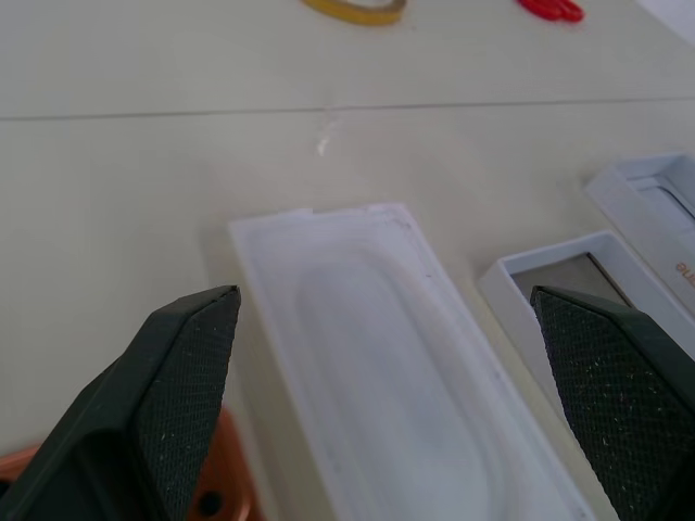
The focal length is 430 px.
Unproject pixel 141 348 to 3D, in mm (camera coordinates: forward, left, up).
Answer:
(67, 32, -14)

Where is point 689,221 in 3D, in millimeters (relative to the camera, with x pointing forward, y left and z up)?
(323, -261, 31)

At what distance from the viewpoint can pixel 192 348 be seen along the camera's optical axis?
7.4cm

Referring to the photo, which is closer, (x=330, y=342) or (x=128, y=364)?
(x=128, y=364)

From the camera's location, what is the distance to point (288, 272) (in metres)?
0.200

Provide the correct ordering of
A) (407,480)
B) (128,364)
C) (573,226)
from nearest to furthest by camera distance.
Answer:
(128,364) < (407,480) < (573,226)

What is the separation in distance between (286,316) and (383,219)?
0.084 meters

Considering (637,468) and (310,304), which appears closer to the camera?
(637,468)

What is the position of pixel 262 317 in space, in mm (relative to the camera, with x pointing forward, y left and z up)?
(181, 36, -23)

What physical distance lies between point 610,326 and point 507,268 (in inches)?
6.09

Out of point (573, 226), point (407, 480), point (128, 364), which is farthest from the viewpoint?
point (573, 226)

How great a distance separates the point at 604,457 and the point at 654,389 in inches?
0.76

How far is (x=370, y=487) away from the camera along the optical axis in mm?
154

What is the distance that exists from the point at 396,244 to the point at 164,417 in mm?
177

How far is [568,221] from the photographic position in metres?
0.289

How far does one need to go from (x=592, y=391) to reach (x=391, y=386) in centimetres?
11.1

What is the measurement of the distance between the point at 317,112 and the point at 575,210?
19.1 centimetres

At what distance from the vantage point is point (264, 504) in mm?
138

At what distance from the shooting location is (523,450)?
0.180 metres

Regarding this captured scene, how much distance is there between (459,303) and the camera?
217 mm

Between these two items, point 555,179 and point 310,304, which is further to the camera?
point 555,179

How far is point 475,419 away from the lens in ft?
0.600

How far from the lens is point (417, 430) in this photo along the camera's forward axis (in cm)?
17.4
